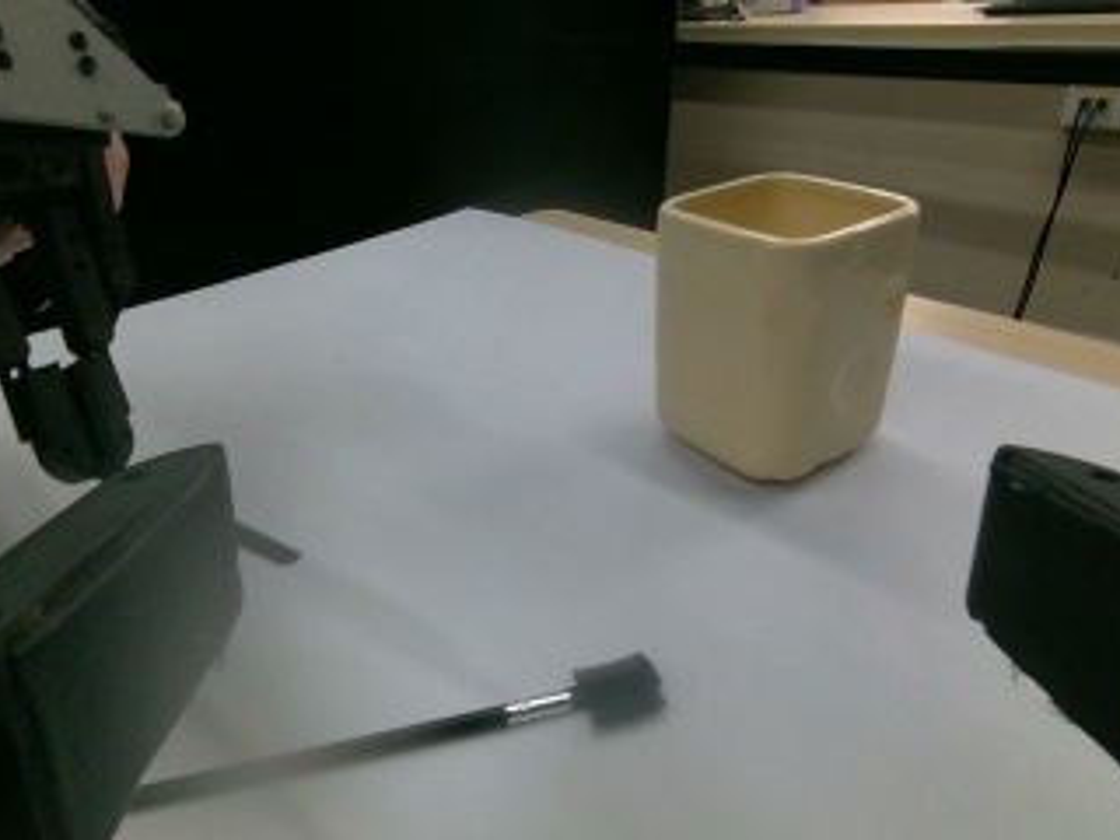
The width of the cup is 9.8 cm.
